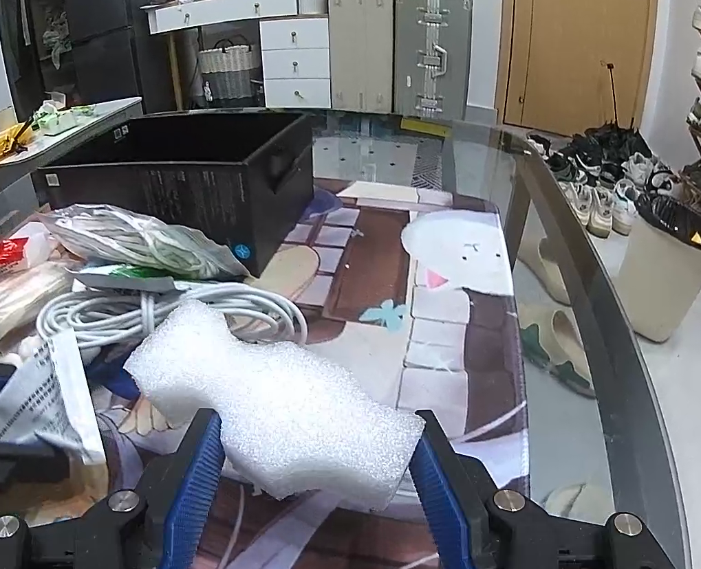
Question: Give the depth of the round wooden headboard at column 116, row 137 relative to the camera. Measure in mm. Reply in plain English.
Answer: There isn't a round wooden headboard in this view.

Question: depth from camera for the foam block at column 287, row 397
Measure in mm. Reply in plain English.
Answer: It's 109 mm away.

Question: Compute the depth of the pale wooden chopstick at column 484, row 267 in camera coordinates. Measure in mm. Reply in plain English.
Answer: I can't tell, because I don't see any pale wooden chopstick.

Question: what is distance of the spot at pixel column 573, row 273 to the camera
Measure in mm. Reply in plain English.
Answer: Roughly 284 mm from the viewpoint.

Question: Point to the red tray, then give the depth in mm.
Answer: I can't tell, because I don't see any red tray.

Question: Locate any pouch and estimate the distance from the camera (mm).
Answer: column 47, row 397, 120 mm

